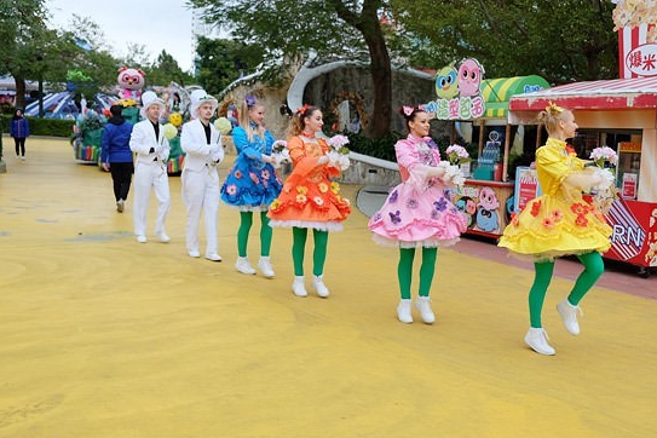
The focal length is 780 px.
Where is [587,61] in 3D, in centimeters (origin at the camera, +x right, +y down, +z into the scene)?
(465, -283, 1386)

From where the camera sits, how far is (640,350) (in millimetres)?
5503

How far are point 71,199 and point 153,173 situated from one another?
4828 millimetres

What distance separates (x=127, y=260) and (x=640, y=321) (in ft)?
16.1

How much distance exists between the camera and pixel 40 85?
4499cm

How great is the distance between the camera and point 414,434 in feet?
12.2

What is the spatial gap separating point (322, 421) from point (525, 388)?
134 centimetres

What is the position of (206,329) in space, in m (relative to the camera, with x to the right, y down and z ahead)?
(-0.85, 0.77, 5.48)

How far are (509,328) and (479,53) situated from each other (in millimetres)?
9702

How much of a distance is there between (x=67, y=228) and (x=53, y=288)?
148 inches

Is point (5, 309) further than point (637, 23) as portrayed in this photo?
No

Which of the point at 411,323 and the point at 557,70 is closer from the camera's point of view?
the point at 411,323

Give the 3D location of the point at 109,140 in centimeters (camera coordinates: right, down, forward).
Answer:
(-323, -115, 1167)

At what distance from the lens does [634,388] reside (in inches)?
181

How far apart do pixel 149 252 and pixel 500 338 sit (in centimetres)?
433

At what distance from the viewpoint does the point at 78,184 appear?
16231mm

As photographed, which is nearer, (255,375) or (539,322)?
(255,375)

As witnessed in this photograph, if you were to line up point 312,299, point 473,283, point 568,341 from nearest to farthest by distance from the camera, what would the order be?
point 568,341 → point 312,299 → point 473,283

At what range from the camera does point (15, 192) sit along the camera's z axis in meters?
14.1

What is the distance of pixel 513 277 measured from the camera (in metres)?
8.34

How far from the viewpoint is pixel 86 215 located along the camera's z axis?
1139 centimetres

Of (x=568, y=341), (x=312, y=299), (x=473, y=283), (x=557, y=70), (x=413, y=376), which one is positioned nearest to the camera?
(x=413, y=376)

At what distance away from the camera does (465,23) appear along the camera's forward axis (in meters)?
13.9
